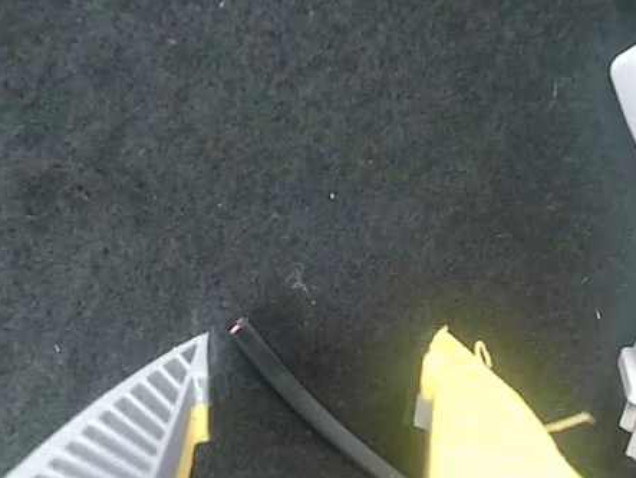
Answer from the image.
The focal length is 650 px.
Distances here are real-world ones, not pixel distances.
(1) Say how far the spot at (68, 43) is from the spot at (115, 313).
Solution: around 5.3 cm
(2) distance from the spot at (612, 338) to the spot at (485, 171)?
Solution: around 4.8 cm
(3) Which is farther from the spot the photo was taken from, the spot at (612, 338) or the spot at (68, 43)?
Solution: the spot at (612, 338)
